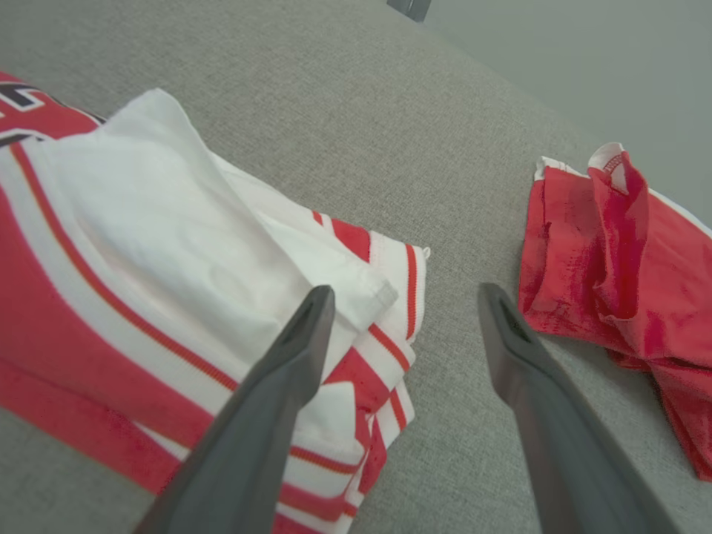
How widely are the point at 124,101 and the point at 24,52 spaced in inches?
2.40

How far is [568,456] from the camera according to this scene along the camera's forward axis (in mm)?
60

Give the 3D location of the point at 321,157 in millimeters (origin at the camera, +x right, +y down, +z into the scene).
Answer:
(-19, -60, 205)

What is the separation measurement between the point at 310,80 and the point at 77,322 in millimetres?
186

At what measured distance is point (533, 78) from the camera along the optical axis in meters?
0.56

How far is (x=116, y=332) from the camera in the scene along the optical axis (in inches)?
4.66

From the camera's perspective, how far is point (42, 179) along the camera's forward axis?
0.13 meters

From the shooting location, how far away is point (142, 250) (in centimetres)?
12.4

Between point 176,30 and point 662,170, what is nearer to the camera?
point 176,30

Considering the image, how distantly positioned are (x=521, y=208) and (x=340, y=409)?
18.0cm

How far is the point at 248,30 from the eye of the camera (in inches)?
9.54

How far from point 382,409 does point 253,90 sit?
0.19m

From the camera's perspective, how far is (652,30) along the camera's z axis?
43.7 centimetres

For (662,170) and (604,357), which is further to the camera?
(662,170)

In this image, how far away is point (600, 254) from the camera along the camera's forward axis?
172mm

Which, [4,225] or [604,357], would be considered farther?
[604,357]

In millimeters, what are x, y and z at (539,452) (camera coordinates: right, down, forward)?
(35, 36, 67)
